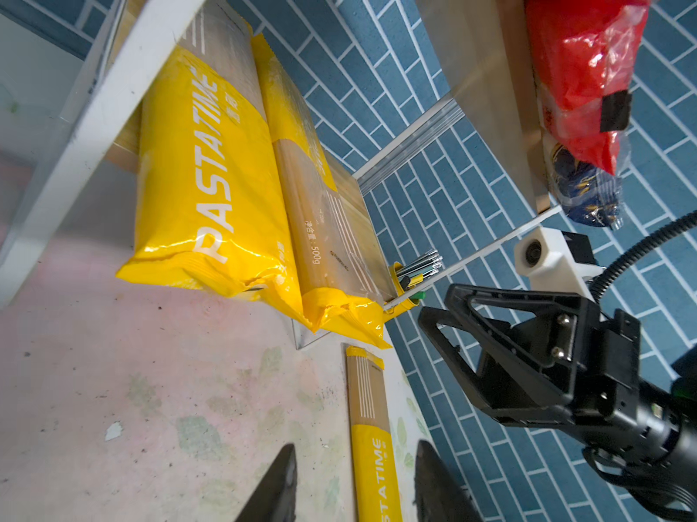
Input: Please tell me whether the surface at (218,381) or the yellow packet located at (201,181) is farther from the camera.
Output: surface at (218,381)
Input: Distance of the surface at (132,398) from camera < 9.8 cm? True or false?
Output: False
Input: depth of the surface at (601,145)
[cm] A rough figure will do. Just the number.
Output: 16
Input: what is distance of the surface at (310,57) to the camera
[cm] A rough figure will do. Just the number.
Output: 51
